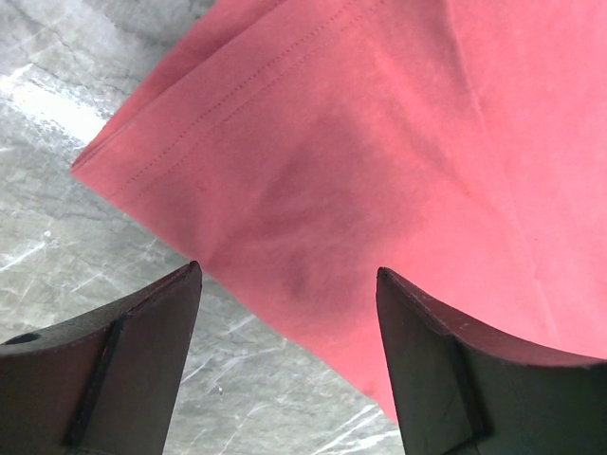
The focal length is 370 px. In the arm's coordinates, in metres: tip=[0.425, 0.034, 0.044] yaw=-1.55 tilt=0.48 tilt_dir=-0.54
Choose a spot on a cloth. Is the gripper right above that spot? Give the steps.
Cloth: at (313, 142)
Going straight down, the gripper lands at: (273, 240)
Offset right in the image ≈ 0.018 m
Offset up in the image ≈ 0.045 m
Image right, in the arm's axes = (cos(yaw), sin(yaw)) = (cos(-1.55), sin(-1.55)) = (0.021, -1.000)
Image up, in the arm's axes = (-sin(yaw), cos(yaw)) = (1.000, 0.021)
Move = offset right × image right + offset up × image up = 0.018 × (0.021, -1.000) + 0.045 × (1.000, 0.021) = (0.045, -0.017) m
New position = tip + move = (0.425, 0.034) + (0.045, -0.017) = (0.470, 0.017) m
Distance to move = √(0.045² + (-0.017)²) = 0.048 m
Lined up (within 0.02 m)? 0.048 ≥ 0.02, so no
